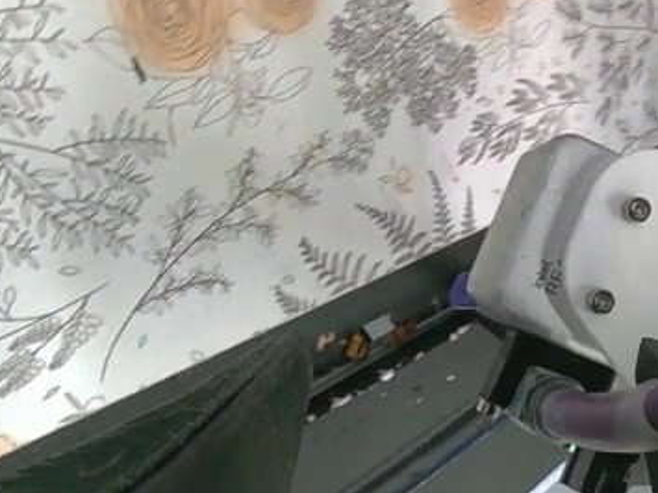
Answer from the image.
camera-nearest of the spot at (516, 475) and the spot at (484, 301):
The spot at (484, 301).
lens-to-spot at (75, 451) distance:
0.097 m.
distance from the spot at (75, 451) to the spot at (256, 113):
0.195 m.
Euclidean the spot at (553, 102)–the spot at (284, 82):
0.166 m.
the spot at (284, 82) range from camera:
0.285 m.
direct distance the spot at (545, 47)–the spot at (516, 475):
0.225 m.
